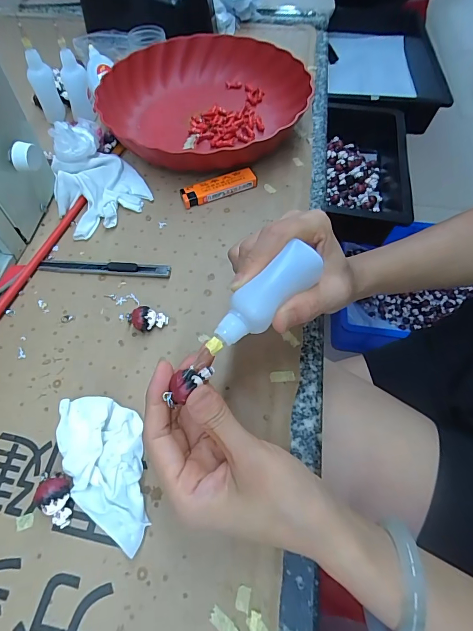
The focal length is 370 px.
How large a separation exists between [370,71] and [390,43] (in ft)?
0.29

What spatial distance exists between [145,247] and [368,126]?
64.1cm

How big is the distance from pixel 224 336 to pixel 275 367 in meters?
0.10

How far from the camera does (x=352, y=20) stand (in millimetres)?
1010

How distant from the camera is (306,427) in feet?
0.93

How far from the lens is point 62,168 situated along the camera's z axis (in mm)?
379

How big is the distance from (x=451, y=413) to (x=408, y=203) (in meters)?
0.37

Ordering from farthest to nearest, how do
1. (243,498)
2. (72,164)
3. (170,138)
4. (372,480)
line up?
1. (170,138)
2. (72,164)
3. (372,480)
4. (243,498)

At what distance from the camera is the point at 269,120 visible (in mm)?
441

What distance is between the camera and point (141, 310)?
296 mm

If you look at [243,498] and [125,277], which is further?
[125,277]

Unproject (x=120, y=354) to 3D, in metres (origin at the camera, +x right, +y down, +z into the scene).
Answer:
(-0.095, 0.030, 0.298)

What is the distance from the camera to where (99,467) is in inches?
9.86

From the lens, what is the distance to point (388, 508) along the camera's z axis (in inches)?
12.71

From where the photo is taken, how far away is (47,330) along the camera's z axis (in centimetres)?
30.6

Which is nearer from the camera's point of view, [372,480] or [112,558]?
[112,558]

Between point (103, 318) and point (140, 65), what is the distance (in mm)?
354

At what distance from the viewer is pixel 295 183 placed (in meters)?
0.39

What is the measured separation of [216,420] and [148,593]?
0.362 ft

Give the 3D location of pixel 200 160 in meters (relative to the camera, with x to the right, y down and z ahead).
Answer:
(-0.036, -0.154, 0.349)

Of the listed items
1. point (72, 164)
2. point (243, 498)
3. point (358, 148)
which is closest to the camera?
point (243, 498)

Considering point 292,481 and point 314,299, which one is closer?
point 292,481

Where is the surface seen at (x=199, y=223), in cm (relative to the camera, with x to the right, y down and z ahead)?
(-3.8, -9.4, 36.1)
